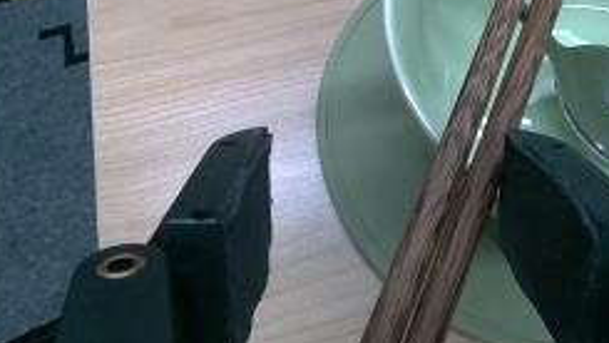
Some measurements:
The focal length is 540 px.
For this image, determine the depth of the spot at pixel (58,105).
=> 100.6 cm
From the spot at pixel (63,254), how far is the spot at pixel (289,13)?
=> 80.7 cm
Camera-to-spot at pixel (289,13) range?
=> 21.7 cm
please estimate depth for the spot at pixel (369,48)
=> 20.2 cm
